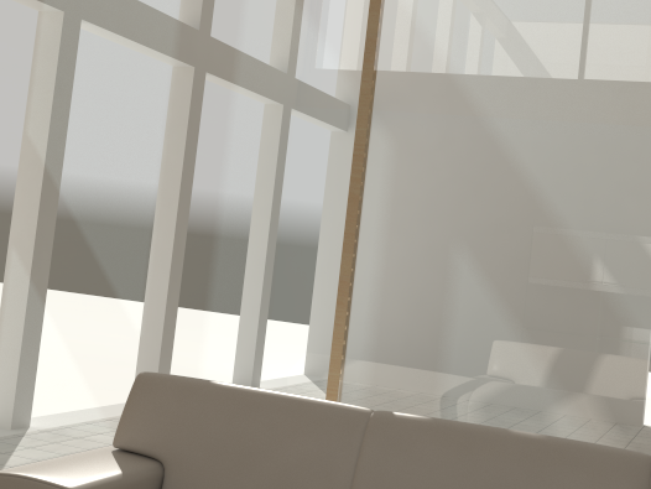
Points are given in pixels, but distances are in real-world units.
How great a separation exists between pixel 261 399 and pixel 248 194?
122cm

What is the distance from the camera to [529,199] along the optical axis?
4217mm

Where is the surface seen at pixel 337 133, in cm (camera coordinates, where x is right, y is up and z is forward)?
(5, 46, 454)

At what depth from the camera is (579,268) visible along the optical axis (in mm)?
4136

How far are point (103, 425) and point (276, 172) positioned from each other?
4.47 ft

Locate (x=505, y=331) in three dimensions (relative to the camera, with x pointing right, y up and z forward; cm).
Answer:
(69, -33, 423)

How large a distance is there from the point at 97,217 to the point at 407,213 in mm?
1465

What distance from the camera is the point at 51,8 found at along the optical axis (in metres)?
5.09

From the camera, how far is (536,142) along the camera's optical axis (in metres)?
4.22

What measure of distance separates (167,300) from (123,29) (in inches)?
49.2

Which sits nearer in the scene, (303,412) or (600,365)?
(303,412)

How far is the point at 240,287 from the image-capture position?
4.67m

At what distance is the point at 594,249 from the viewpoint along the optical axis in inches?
162

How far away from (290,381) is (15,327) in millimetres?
1385

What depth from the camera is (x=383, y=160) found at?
444 cm

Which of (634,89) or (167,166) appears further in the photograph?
(167,166)

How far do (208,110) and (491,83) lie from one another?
1259 mm

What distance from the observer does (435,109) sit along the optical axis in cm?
437

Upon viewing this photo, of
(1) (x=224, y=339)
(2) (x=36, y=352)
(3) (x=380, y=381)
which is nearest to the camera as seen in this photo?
(3) (x=380, y=381)

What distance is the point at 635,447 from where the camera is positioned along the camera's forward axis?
4035 mm

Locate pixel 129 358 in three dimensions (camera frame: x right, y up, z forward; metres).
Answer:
(-0.86, -0.50, 4.84)

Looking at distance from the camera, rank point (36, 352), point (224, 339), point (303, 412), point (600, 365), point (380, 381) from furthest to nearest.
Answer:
1. point (36, 352)
2. point (224, 339)
3. point (380, 381)
4. point (600, 365)
5. point (303, 412)

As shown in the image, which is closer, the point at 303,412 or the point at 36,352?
the point at 303,412
